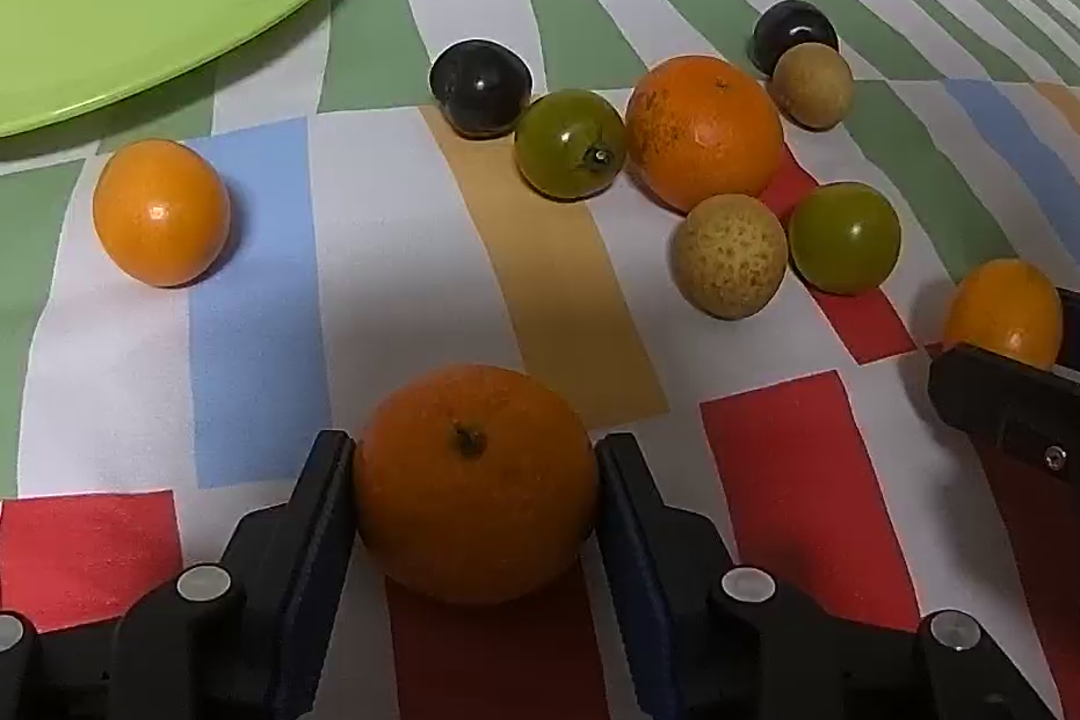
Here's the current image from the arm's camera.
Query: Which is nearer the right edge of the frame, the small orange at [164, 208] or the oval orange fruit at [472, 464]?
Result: the oval orange fruit
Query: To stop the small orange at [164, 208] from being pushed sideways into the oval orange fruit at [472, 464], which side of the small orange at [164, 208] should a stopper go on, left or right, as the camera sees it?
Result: right
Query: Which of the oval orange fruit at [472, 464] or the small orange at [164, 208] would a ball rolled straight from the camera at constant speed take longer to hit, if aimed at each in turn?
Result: the small orange
